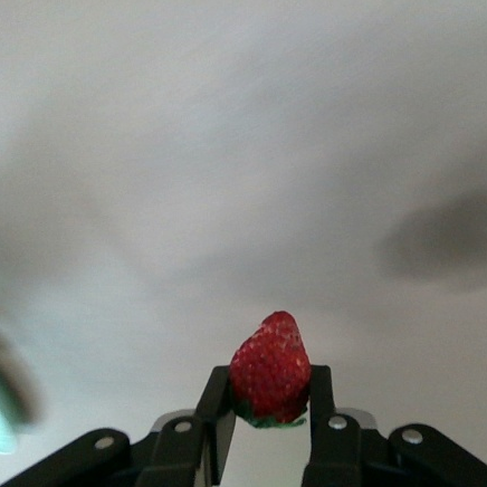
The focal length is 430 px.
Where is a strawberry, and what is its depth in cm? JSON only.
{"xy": [270, 369], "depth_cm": 13.9}
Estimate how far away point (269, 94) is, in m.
0.18
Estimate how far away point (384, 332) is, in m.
0.23
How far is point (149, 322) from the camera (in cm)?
30.4
